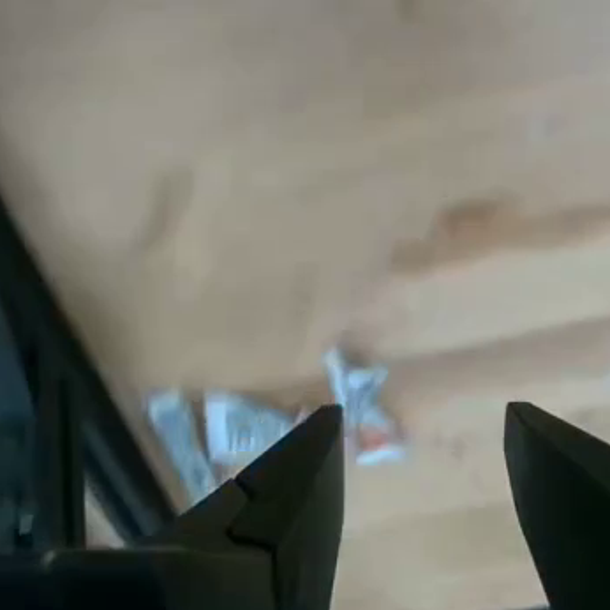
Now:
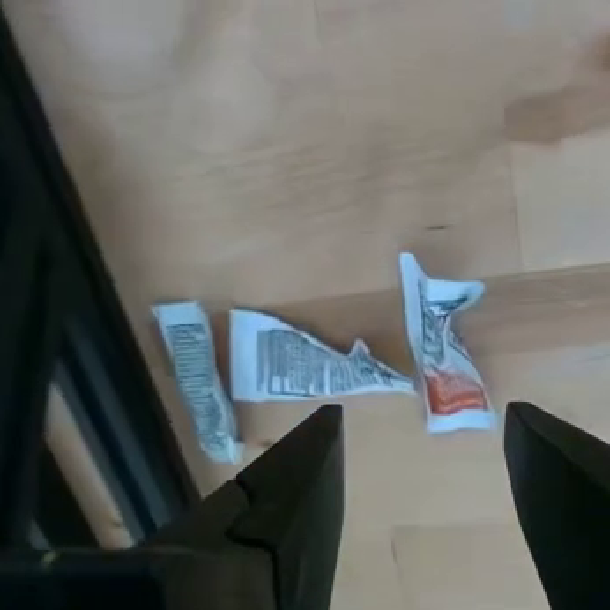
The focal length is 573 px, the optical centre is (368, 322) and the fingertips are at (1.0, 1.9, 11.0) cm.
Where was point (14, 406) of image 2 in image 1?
[66, 509]
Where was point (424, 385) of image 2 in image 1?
[352, 433]
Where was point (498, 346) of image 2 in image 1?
[403, 403]
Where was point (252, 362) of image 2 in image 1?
[224, 434]
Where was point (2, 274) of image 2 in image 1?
[40, 414]
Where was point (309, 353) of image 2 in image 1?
[266, 422]
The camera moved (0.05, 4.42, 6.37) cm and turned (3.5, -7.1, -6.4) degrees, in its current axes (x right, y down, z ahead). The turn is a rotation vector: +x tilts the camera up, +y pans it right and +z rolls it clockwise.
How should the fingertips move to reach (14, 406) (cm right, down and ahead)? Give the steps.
In image 1: (66, 509)
Lens distortion: small
With the camera's turn undone = (66, 509) rotated by (-3.5, 7.1, 6.4) degrees = (127, 507)
Disparity in x = 127 − 14 = 113 px
Pixels from centre = 127 − 368 = -241 px
Depth = (focal length × move right − pixels from centre × move ahead) ÷ disparity = (573 × 0.05 − (-241) × 6.37) ÷ 113 = (28.65 − (-1535.17)) ÷ 113 = 1563.82 ÷ 113 = 13.8 cm
Right of the camera = (x − centre x) × depth ÷ focal length = (14 − 368) × 13.8 ÷ 573 = -8.5 cm
Down from the camera = (y − centre y) × depth ÷ focal length = (406 − 322) × 13.8 ÷ 573 = 2.0 cm
Offset = (right, down, depth) − fingertips = (-8.5, 2.0, 13.8) − (1.0, 1.9, 11.0) = (-9.5, 0.1, 2.8) cm
Between the fingers? no
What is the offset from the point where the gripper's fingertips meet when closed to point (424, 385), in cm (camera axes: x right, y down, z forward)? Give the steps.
In image 1: (352, 433)
Lens distortion: small
With the camera's turn undone = (352, 433) rotated by (-3.5, 7.1, 6.4) degrees = (409, 472)
Disparity in y = 472 − 385 = 87 px
Pixels from centre = 472 − 322 = 150 px
Depth = (focal length × move down − pixels from centre × move ahead) ÷ disparity = (573 × 4.42 − 150 × 6.37) ÷ 87 = (2532.66 − 955.5) ÷ 87 = 1577.16 ÷ 87 = 18.1 cm
Right of the camera = (x − centre x) × depth ÷ focal length = (424 − 368) × 18.1 ÷ 573 = 1.8 cm
Down from the camera = (y − centre y) × depth ÷ focal length = (385 − 322) × 18.1 ÷ 573 = 2.0 cm
Offset = (right, down, depth) − fingertips = (1.8, 2.0, 18.1) − (1.0, 1.9, 11.0) = (0.8, 0.1, 7.1) cm
Between the fingers? no
